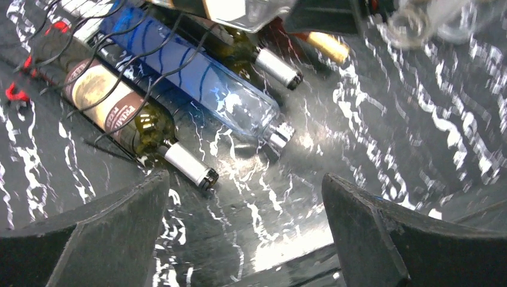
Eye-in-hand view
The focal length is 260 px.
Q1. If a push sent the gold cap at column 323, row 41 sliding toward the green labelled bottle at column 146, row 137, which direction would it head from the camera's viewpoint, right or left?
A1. left

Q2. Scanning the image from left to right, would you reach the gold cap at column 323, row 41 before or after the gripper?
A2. after

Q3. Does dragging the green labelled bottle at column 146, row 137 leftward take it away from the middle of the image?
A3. yes

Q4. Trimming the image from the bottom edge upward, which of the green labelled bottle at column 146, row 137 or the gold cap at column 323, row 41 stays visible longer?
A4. the gold cap

